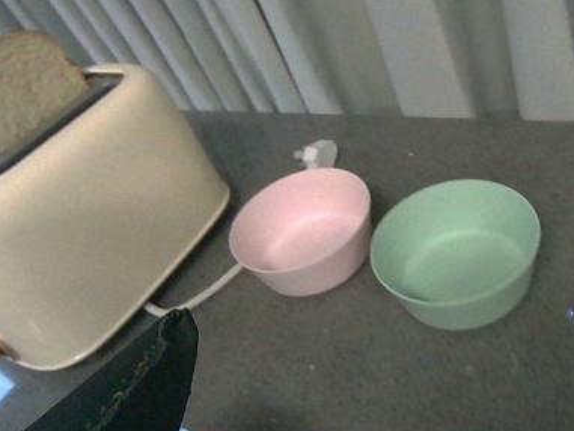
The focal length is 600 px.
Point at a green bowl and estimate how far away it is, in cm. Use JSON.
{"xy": [454, 247], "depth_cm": 46.7}
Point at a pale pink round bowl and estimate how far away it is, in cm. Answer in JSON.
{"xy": [300, 235], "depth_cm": 52.8}
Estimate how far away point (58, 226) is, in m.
0.44
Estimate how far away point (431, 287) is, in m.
0.44
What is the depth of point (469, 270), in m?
0.45
